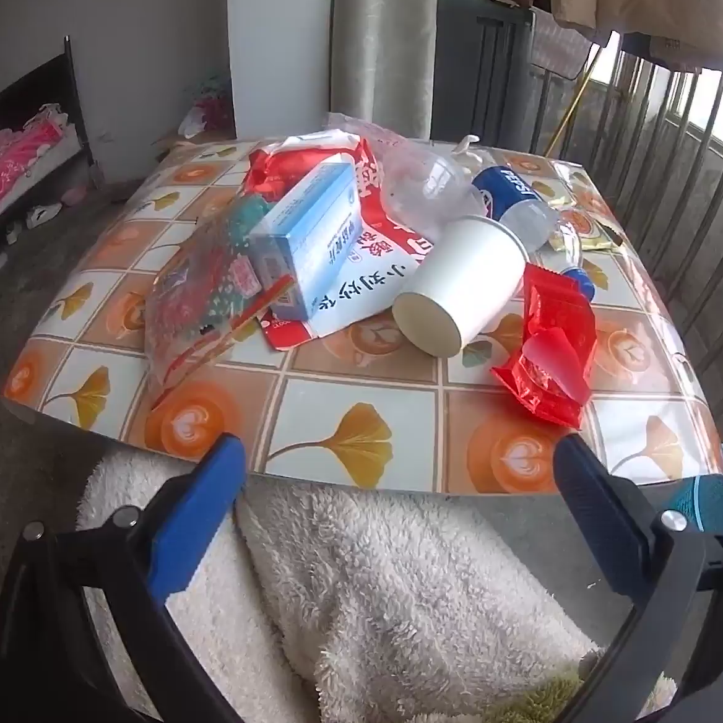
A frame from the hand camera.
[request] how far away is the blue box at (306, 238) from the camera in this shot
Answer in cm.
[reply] 23.3 centimetres
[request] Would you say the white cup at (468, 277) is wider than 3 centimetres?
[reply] yep
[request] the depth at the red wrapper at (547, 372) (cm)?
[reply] 21.9 centimetres
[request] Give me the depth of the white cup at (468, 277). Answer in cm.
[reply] 22.3 centimetres
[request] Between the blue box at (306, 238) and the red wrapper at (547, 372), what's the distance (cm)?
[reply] 17.2 centimetres
